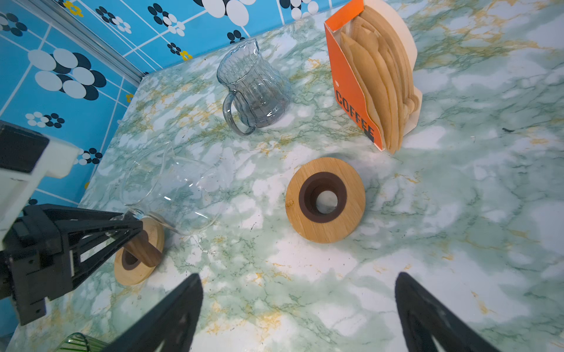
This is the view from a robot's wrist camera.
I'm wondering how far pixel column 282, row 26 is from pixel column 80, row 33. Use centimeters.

60.8 centimeters.

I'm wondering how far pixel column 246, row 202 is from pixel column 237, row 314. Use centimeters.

13.9 centimeters.

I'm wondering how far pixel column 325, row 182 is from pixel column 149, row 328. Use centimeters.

20.9 centimeters.

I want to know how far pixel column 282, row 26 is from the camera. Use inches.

18.2 inches.

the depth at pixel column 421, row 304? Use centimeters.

7.2 centimeters.

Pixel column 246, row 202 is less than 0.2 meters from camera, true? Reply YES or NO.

NO.

